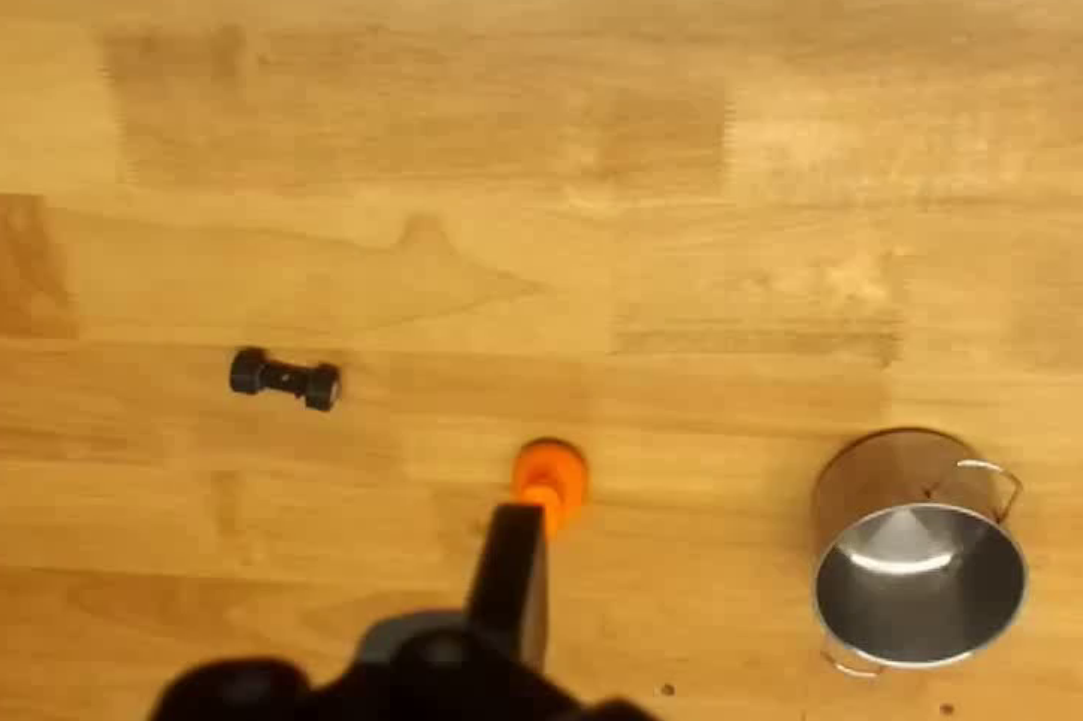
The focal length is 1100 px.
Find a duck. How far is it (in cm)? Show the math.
Pixel: (553, 481)
Opposite edges: (520, 448), (582, 511)
Size in pixels = √((582 - 520)² + (511 - 448)²) = 88 px
Real size ≈ 4.5 cm
Distance from the camera = focal length · real size / size in pixels = 1100 · 4.5 / 88 = 56.2 cm
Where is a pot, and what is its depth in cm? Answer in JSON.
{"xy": [920, 587], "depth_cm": 55.6}
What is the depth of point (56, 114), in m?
0.49
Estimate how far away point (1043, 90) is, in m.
0.44
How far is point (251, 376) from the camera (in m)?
0.54
